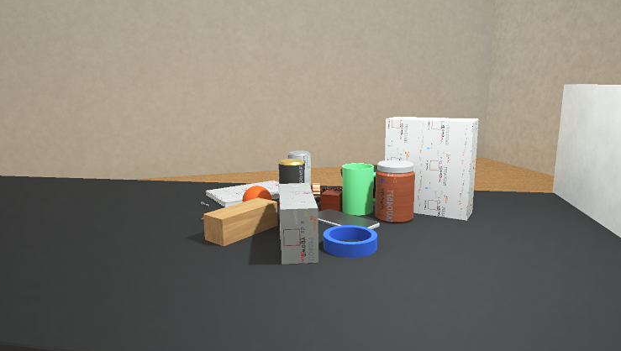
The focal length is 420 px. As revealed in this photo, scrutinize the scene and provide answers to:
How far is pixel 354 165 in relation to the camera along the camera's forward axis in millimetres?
977

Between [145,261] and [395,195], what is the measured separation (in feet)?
1.602

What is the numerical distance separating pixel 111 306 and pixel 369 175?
566 mm

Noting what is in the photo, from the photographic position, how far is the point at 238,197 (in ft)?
3.422

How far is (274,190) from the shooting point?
3.649 feet

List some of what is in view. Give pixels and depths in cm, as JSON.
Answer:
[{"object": "phone", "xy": [344, 218], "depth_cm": 88.5}, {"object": "block", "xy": [331, 200], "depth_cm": 95.2}, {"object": "mug", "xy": [357, 189], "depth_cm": 92.1}]

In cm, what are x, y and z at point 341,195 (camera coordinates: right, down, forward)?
(7.2, 4.6, 97.0)

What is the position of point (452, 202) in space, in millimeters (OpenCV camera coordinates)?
(302, 58, 896)

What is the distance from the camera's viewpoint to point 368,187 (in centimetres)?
92.7

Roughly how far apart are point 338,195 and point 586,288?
1.609 ft

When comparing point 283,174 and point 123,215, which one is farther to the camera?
point 123,215

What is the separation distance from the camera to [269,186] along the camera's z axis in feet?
3.770

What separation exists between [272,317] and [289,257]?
160 mm

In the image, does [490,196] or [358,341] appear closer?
[358,341]

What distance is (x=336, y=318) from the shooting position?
1.729ft

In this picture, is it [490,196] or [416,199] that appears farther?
[490,196]

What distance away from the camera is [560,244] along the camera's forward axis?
29.72 inches

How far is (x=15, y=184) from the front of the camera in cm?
127.5
